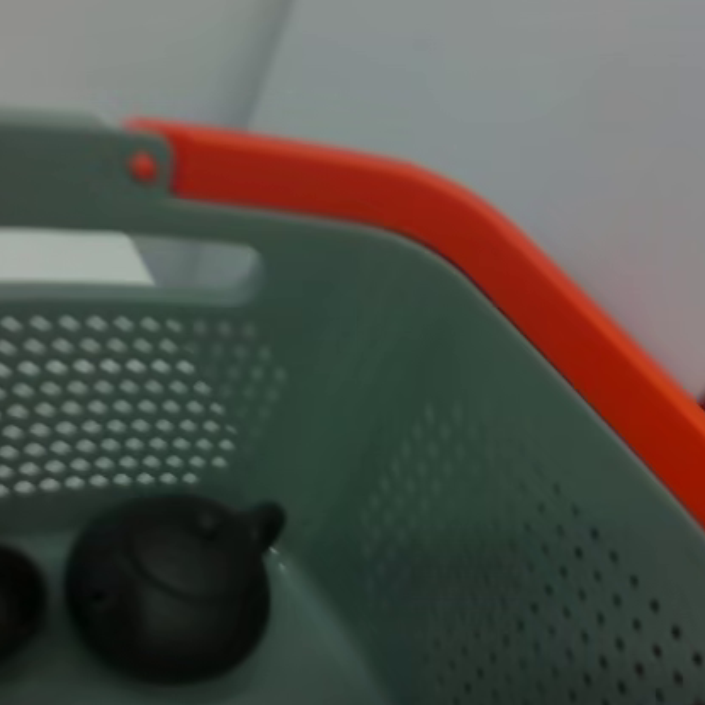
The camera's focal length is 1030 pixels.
Query: will need to grip the dark teapot, how wide is it
Measure in m. Digits only.
Result: 0.076
Query: I want to know how far the dark teapot is from the camera. Measure in m. Digits only.
Result: 0.369
